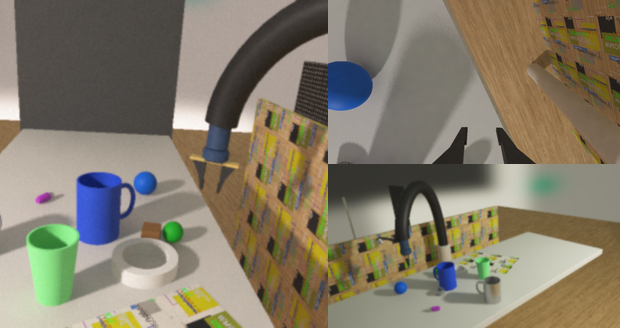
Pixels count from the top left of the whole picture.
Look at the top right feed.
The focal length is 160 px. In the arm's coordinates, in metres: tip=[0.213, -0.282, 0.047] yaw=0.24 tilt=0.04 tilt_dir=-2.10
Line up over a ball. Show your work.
Ball: at (347, 86)
Going straight down, the gripper lands at: (481, 103)
Error right in the picture ≈ -0.139 m
Error up in the picture ≈ 0.041 m
Picture right, in the arm's axes = (cos(yaw), sin(yaw)) = (cos(0.24), sin(0.24)) = (0.971, 0.238)
Picture up, in the arm's axes = (-sin(yaw), cos(yaw)) = (-0.238, 0.971)
Move = error right * picture right + error up * picture up = -0.139 * (0.971, 0.238) + 0.041 * (-0.238, 0.971) = (-0.145, 0.007) m
New position = tip + move = (0.213, -0.282) + (-0.145, 0.007) = (0.068, -0.275) m
Distance to move = sqrt((-0.145)^2 + 0.007^2) = 0.145 m
Already lined up (within 0.02 m)? 0.145 >= 0.02, so no
